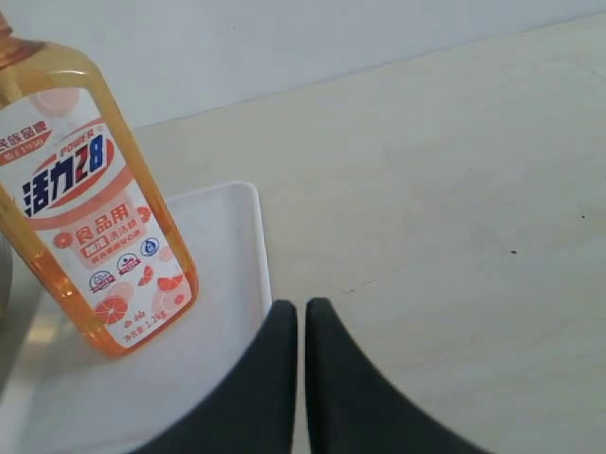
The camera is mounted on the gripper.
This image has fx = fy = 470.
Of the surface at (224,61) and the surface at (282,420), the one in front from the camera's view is the surface at (282,420).
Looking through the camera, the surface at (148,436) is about 29.3 cm away.
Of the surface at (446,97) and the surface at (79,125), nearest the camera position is the surface at (79,125).
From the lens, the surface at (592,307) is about 30.0 cm away.
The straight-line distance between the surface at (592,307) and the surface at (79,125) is 33.2 cm.
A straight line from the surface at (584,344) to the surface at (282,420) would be 28.0 cm long.
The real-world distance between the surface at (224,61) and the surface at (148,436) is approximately 48.4 cm.
